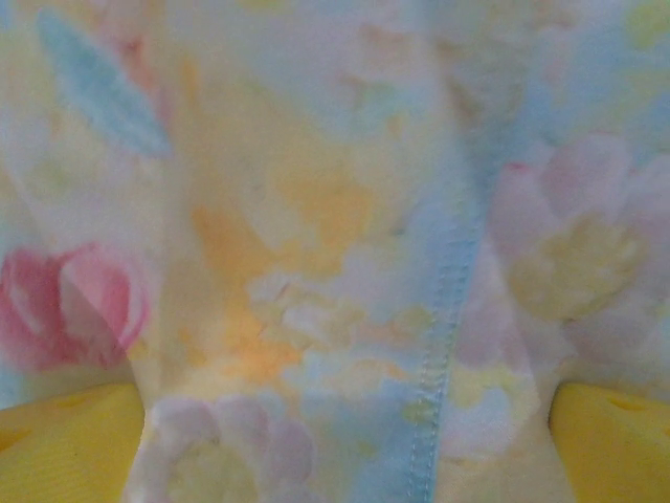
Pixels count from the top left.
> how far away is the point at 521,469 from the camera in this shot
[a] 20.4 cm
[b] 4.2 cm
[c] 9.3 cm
[c]
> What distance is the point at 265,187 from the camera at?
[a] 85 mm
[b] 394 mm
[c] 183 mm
[a]
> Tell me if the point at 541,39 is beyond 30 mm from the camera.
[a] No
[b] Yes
[b]
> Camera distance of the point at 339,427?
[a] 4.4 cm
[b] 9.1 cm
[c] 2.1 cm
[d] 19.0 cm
[b]
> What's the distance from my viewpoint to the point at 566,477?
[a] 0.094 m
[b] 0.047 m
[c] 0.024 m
[a]
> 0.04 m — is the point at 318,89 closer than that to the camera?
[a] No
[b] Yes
[a]
